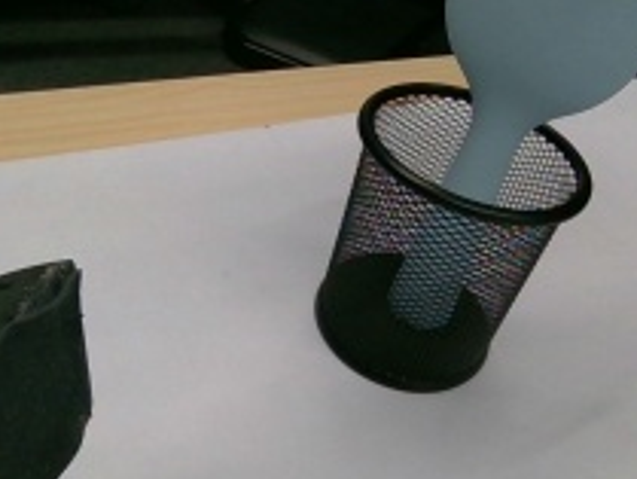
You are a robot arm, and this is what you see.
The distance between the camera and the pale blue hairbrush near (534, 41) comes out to twenty-one centimetres.
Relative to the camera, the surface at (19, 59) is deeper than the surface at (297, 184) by one hundred twenty-six centimetres.
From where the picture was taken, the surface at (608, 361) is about thirty-one centimetres away.
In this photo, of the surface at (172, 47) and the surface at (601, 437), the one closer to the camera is the surface at (601, 437).
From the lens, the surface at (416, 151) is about twenty-nine centimetres away.
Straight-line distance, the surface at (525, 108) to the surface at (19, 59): one hundred sixty-five centimetres.
